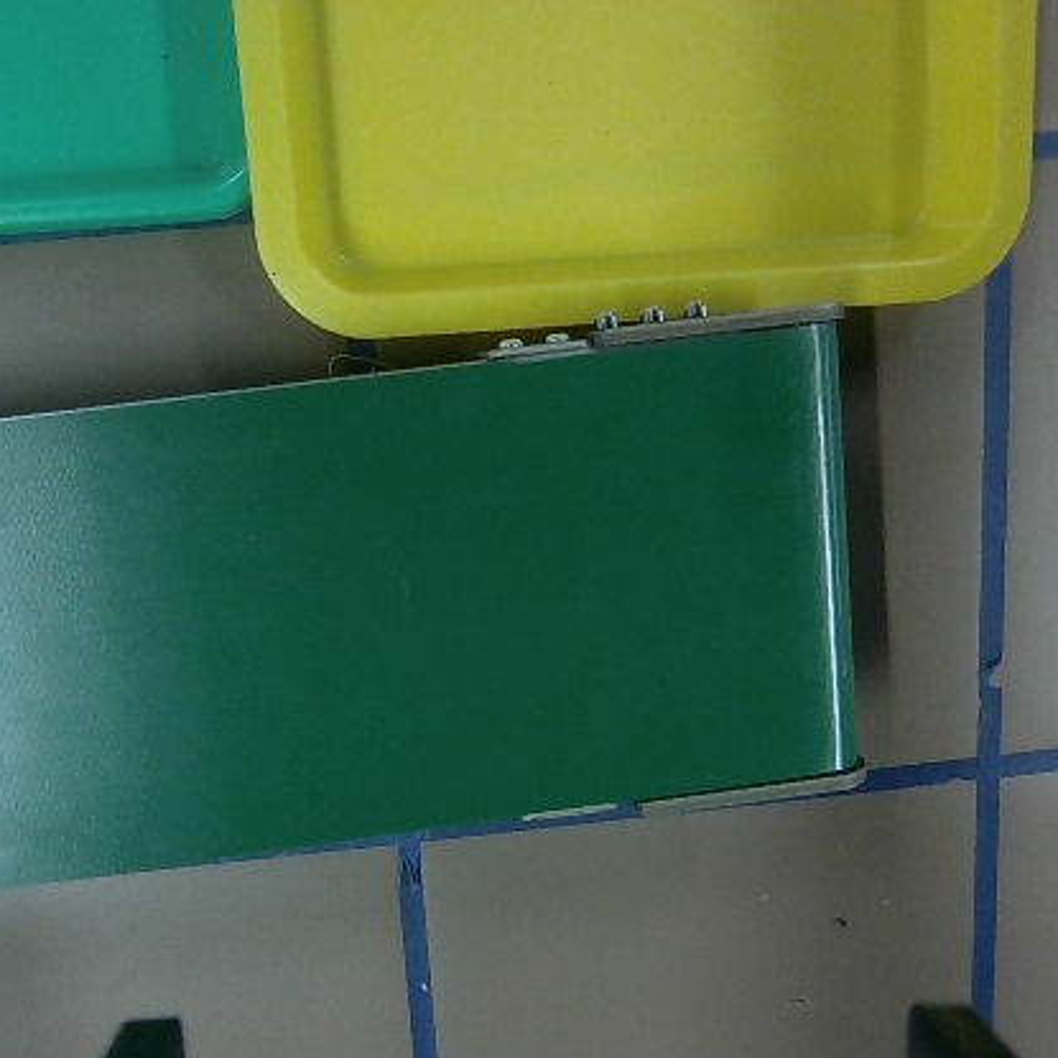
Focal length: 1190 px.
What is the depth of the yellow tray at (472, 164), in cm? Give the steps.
Real size ≈ 26.5 cm
Edge pixels: (251, 168), (1028, 168)
Apparent size = 1028 − 251 = 777 px
Distance from the camera = focal length × real size ÷ apparent size = 1190 × 26.5 ÷ 777 = 40.6 cm
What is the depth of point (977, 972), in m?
0.510
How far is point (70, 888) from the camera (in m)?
0.469
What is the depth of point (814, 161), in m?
0.428
